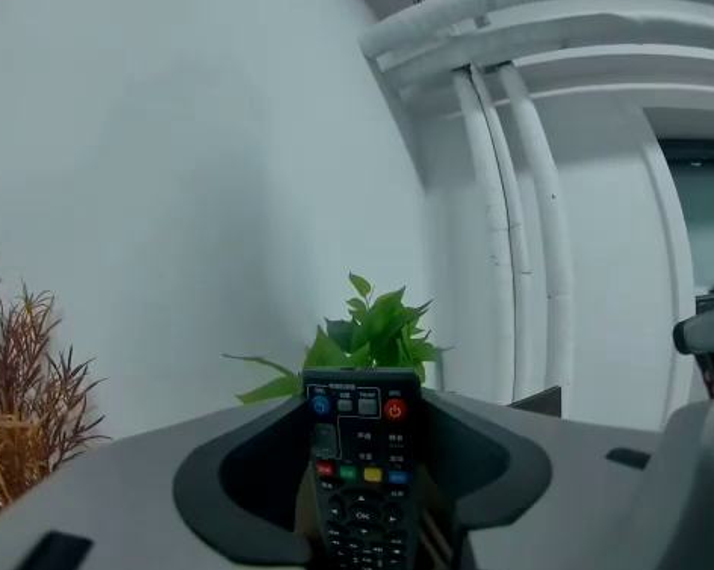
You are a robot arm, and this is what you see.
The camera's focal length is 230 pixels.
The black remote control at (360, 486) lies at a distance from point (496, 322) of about 74.1 cm.
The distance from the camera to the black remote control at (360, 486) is 8.1 cm.
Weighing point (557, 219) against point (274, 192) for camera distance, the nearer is point (274, 192).
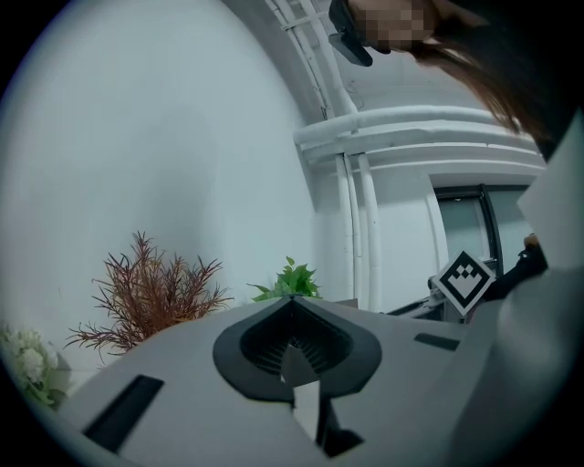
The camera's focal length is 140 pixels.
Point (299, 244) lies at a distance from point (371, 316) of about 86.4 cm.
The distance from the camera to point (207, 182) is 35.4 cm.
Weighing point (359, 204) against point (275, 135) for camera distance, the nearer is point (275, 135).
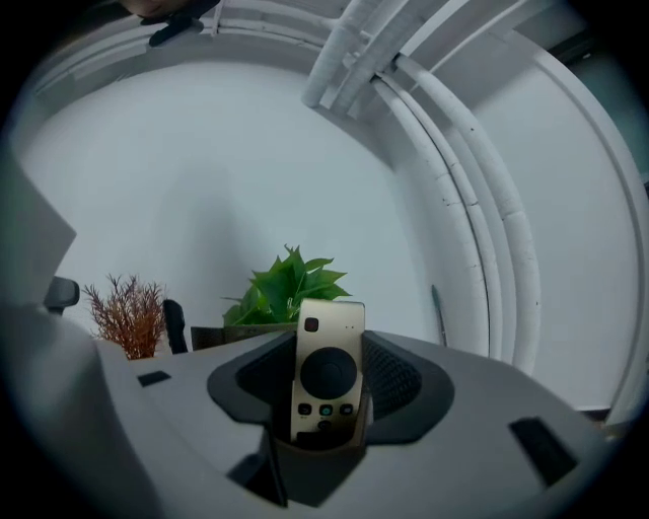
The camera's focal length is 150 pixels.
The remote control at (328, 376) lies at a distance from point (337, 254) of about 46.2 cm.
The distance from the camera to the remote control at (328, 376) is 9.6 cm.
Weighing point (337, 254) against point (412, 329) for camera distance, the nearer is point (337, 254).
